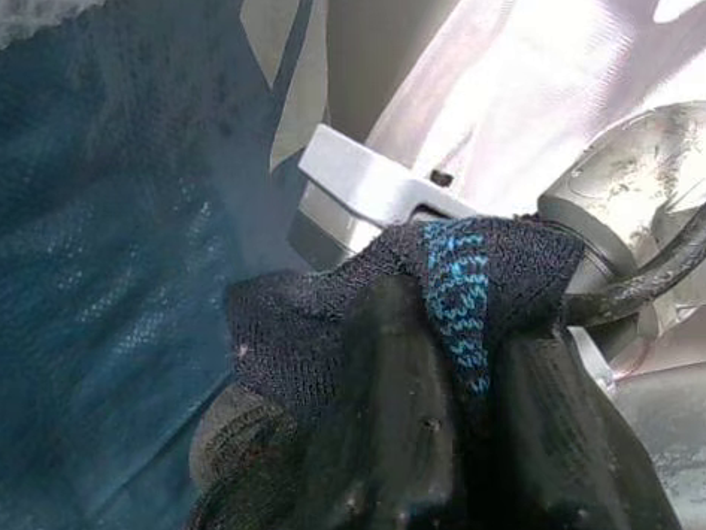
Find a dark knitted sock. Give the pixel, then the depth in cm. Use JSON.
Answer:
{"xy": [524, 272], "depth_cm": 7.6}

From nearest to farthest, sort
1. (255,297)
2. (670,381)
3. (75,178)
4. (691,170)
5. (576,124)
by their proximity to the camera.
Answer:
(255,297)
(691,170)
(75,178)
(670,381)
(576,124)

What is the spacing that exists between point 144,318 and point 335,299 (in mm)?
188

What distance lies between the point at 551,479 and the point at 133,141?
205mm

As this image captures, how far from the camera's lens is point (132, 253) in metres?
0.251

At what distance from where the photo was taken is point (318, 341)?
0.104 m

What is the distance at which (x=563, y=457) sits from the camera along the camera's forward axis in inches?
2.36

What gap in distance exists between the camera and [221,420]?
13.2 cm

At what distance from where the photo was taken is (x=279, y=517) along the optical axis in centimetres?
10.2

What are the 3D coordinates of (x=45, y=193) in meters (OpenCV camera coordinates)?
(-0.098, -0.023, 0.202)

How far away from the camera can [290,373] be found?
0.113m

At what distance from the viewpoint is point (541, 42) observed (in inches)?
14.47

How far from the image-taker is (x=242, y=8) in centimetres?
24.5

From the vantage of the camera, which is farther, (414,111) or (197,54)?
(414,111)

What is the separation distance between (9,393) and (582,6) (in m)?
0.335

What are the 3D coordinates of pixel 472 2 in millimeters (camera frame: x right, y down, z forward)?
(76, -168, 379)

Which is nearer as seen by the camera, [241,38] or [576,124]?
[241,38]
